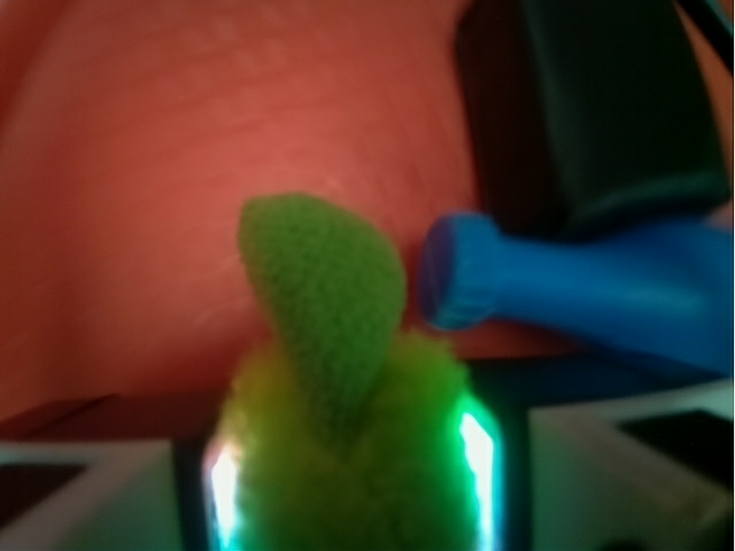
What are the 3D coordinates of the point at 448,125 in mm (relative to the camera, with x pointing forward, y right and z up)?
(81, 22, 34)

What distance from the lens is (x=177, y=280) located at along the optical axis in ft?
0.25

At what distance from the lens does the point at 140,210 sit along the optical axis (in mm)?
75

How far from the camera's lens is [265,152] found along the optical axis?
0.08 metres

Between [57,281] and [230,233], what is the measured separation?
3.6 cm

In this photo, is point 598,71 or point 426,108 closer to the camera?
point 598,71

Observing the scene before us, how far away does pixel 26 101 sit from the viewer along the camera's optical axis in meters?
0.07

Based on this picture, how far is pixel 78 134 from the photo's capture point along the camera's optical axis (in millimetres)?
74

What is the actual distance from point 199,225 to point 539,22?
0.07 metres

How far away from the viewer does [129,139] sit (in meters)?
0.07

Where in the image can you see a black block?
(597, 102)

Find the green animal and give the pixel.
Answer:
(345, 426)

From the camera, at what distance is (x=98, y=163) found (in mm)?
75

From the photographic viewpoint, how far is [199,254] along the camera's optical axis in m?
0.08

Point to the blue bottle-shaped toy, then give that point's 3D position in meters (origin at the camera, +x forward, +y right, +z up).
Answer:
[597, 287], at (0.057, 0.038, -0.001)

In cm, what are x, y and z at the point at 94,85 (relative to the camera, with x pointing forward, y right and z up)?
(7.5, -5.4, 4.1)

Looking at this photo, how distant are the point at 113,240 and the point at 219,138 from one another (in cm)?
3.0
